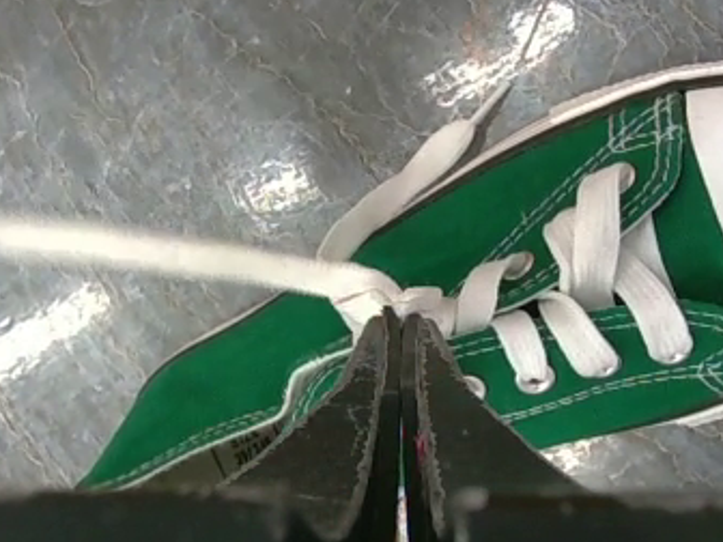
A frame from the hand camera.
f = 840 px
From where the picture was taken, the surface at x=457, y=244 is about 24 cm away.
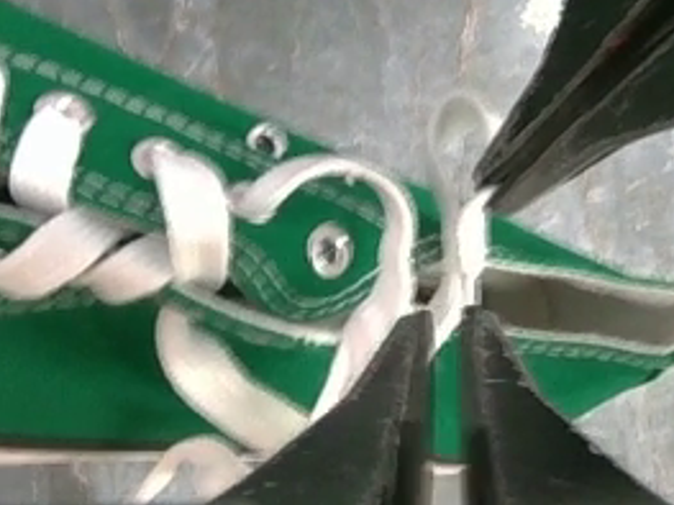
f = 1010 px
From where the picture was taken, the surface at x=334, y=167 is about 18 cm away.
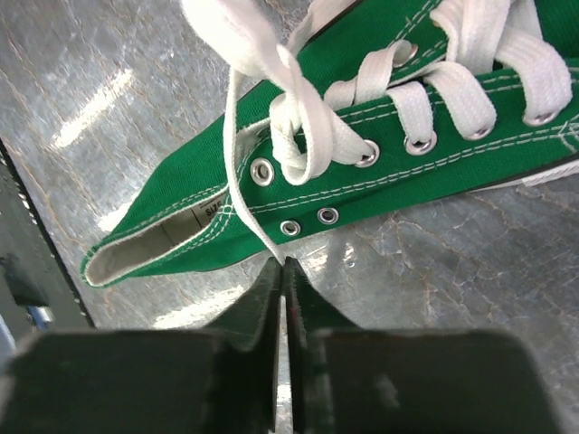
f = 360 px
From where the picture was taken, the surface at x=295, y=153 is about 11 cm away.
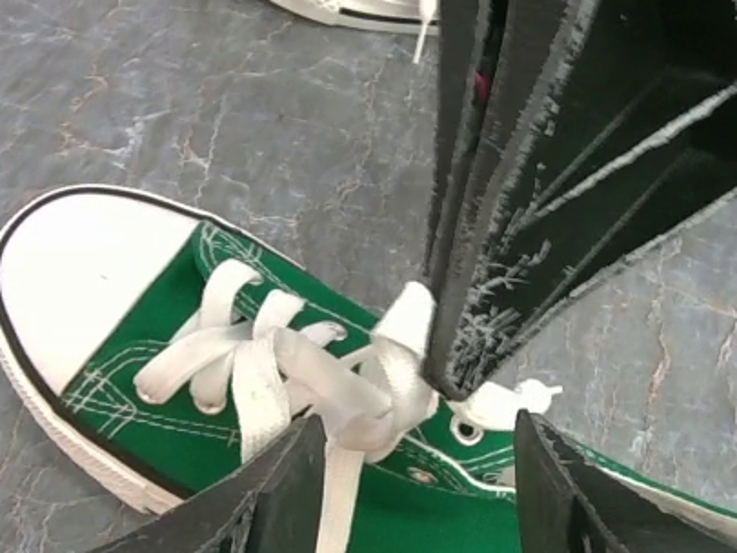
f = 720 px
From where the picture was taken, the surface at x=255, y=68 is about 33 cm away.
